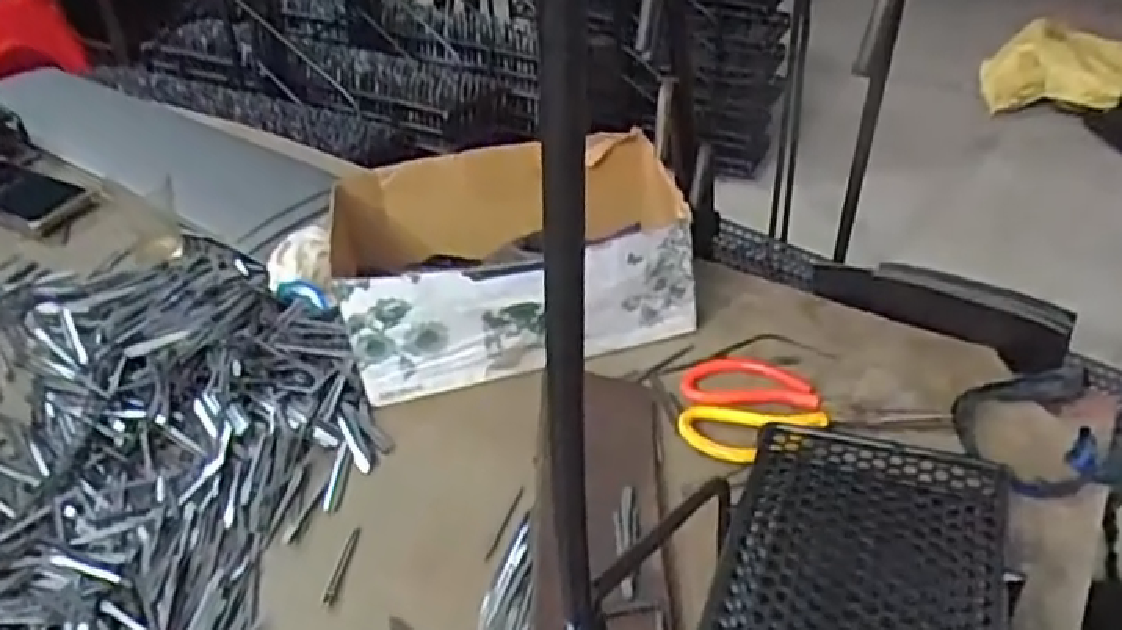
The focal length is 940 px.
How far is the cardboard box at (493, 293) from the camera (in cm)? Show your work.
Edge pixels: (336, 293), (690, 210)
True size ≈ 31.5 cm
Apparent size = √((690 − 336)² + (293 − 210)²) = 364 px
Depth = focal length × true size ÷ apparent size = 940 × 31.5 ÷ 364 = 81.3 cm
